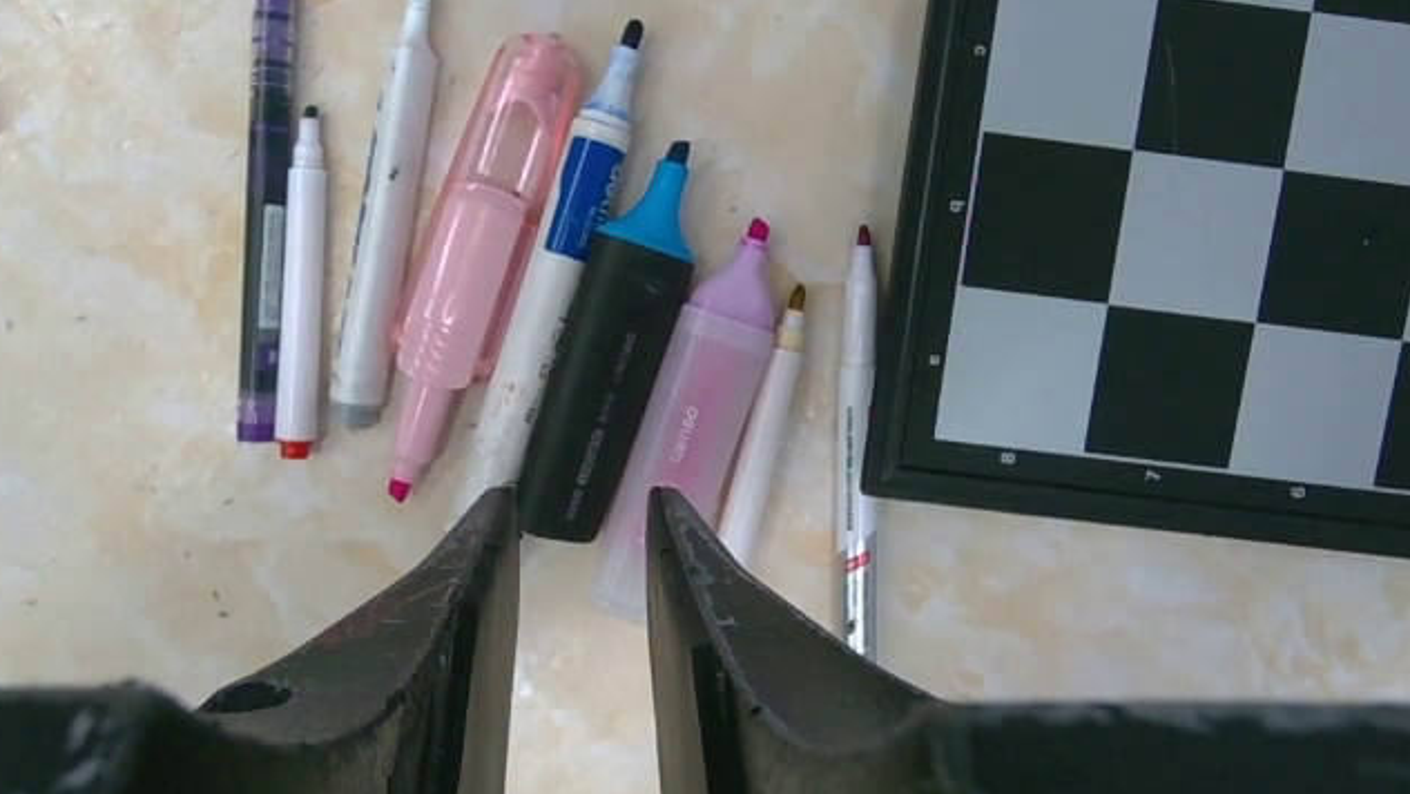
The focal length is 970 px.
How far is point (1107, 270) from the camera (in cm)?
22.3
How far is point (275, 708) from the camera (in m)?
0.07
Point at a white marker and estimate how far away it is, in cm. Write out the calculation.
Pixel: (304, 264)
Opposite edges: (296, 458), (309, 108)
Size in the image = √((309 - 296)² + (458 - 108)²) = 350 px
Actual size ≈ 8.5 cm
Depth = focal length × actual size / size in the image = 970 × 8.5 / 350 = 23.6 cm
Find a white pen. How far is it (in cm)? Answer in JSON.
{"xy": [396, 157], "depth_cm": 23.0}
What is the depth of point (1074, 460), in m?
0.23
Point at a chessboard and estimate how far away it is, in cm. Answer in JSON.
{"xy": [1217, 337], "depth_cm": 22.5}
